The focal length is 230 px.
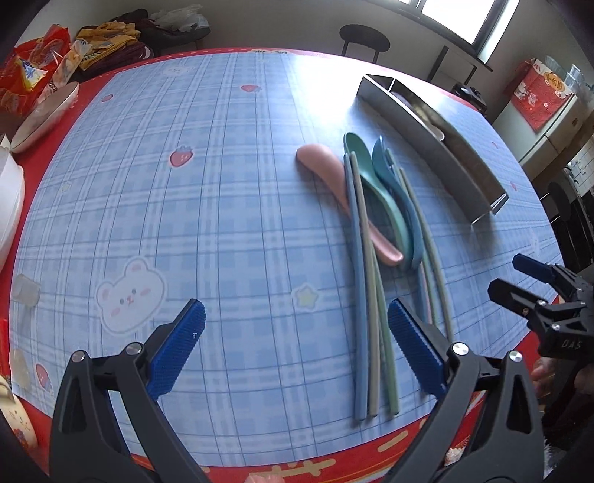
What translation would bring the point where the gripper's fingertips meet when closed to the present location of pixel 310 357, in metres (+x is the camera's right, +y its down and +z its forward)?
(0.010, 0.046, 0.011)

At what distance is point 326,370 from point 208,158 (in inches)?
8.20

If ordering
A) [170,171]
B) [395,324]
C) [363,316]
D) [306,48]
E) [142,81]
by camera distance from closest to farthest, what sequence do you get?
[395,324] < [363,316] < [170,171] < [142,81] < [306,48]

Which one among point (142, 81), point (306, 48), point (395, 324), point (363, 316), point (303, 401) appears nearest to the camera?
point (395, 324)

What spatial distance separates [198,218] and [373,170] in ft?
0.56

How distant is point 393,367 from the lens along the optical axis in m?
0.14

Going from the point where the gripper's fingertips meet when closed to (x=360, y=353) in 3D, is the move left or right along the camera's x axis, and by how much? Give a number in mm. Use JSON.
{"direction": "right", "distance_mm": 45}

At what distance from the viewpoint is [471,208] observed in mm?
221

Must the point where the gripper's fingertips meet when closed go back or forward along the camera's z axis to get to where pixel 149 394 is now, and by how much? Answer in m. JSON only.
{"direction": "back", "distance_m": 0.084}

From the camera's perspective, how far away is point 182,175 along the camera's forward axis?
18.8 centimetres

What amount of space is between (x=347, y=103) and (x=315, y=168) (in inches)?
6.91

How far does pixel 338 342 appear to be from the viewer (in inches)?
5.86

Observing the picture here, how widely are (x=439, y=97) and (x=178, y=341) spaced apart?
26.92 inches

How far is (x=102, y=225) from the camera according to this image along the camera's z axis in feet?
0.50

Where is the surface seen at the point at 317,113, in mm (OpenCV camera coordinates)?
(26, -162, 265)

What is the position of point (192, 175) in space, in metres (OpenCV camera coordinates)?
(-0.095, -0.058, 0.189)

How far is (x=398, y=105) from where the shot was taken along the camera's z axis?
254mm

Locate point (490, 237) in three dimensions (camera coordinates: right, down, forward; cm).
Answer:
(26.3, -0.1, 23.0)

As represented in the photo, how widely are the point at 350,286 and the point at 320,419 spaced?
103 millimetres

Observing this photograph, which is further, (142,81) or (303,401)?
(142,81)

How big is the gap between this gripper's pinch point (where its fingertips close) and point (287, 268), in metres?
0.04

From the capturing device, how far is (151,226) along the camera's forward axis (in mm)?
161

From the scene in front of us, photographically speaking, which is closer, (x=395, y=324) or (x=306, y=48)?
(x=395, y=324)

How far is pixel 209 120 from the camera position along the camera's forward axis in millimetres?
227

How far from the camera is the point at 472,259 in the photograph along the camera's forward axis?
20.6 centimetres

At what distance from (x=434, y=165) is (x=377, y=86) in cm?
14.3

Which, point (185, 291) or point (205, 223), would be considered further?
point (205, 223)
